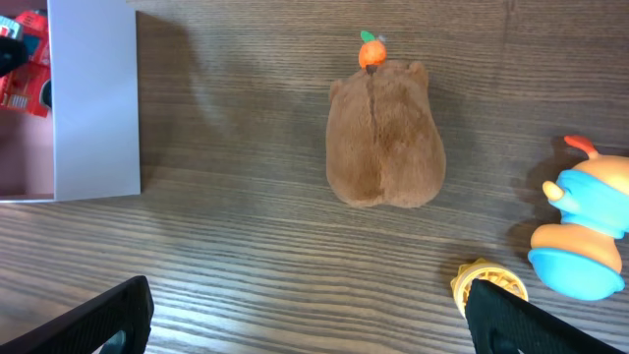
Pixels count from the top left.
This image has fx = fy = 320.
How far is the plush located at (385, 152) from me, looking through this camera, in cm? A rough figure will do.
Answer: 20cm
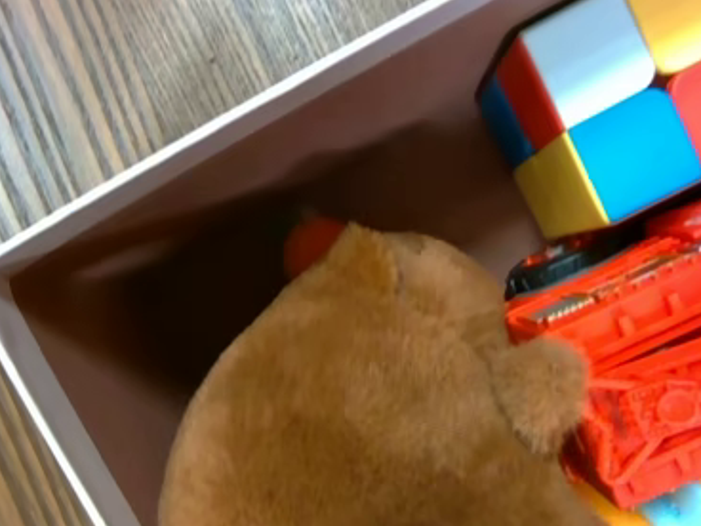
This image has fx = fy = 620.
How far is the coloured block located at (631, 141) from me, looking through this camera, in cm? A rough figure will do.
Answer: 14cm
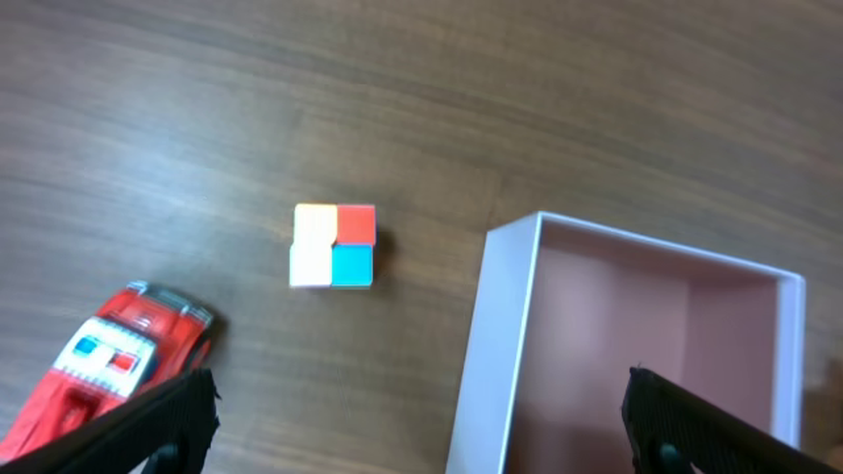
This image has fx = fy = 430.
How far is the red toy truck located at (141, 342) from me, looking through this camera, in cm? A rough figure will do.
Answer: 24cm
